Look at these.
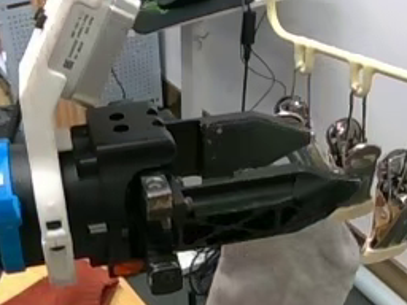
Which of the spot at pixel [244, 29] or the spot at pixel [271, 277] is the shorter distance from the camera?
the spot at pixel [271, 277]
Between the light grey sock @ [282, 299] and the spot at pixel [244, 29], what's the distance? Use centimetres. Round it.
83 centimetres
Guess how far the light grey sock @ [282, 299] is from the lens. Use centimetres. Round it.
35 centimetres
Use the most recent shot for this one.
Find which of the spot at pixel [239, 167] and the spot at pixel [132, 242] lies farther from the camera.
the spot at pixel [239, 167]
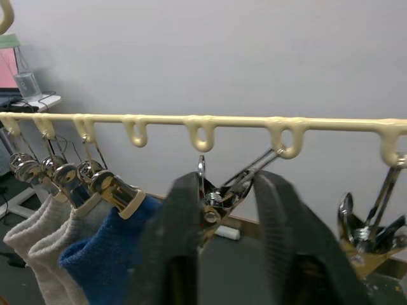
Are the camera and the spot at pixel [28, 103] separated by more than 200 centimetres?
no
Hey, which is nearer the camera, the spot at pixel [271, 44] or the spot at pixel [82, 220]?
the spot at pixel [82, 220]
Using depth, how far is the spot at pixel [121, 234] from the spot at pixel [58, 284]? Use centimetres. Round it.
9 centimetres
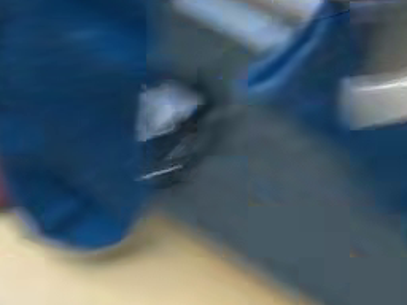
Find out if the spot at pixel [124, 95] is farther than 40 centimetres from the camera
no
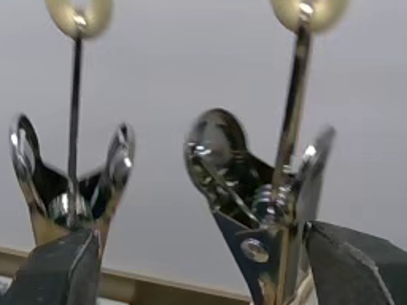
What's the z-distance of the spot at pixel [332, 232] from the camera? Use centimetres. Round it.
10 centimetres
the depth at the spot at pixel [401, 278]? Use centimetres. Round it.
8 centimetres
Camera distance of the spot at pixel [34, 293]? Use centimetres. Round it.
7 centimetres
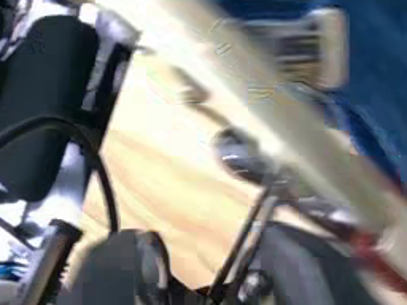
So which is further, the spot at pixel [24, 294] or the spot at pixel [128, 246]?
the spot at pixel [24, 294]
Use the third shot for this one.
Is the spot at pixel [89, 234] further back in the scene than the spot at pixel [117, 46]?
yes
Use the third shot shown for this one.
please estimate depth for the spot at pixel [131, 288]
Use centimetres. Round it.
35 centimetres
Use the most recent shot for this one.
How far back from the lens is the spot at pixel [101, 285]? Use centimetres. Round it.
8 centimetres
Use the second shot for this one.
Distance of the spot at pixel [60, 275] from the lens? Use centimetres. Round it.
20 centimetres
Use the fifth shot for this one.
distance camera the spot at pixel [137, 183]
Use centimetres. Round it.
65 centimetres
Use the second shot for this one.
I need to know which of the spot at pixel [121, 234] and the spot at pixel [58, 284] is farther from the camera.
the spot at pixel [58, 284]
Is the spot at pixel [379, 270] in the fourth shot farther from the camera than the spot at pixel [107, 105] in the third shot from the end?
no
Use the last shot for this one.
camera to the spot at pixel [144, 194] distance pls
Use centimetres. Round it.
63 centimetres
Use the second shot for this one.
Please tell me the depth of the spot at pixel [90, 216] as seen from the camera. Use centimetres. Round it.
19 centimetres
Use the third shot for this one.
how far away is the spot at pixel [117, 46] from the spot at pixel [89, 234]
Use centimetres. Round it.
12 centimetres
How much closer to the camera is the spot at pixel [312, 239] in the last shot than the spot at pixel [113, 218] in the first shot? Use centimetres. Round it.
14 centimetres
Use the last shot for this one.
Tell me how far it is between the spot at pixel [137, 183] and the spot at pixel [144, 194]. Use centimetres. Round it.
2 centimetres
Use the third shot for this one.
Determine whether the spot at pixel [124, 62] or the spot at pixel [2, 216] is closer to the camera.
the spot at pixel [124, 62]
